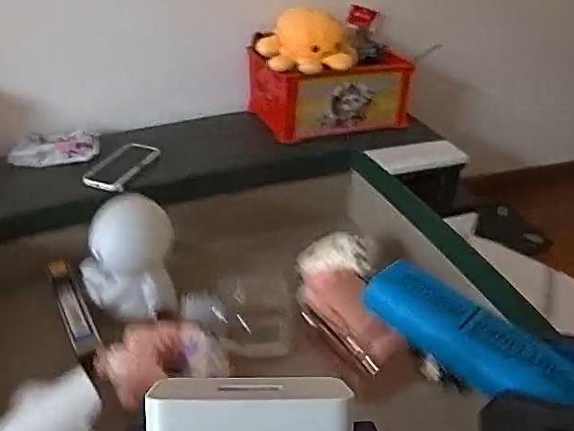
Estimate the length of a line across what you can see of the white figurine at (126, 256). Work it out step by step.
Actual size ≈ 4.3 cm
Opposite edges: (87, 258), (167, 255)
Size in the image = √((167 − 87)² + (258 − 255)²) = 80 px
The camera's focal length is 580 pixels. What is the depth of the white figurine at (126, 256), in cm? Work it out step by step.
Distance from the camera = focal length × actual size ÷ size in the image = 580 × 4.3 ÷ 80 = 31.2 cm
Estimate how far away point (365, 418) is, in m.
0.274
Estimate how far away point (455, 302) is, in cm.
15.6
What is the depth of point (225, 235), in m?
0.379
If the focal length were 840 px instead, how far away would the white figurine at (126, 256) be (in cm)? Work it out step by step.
Distance from the camera = focal length × actual size ÷ size in the image = 840 × 4.3 ÷ 80 = 45.1 cm
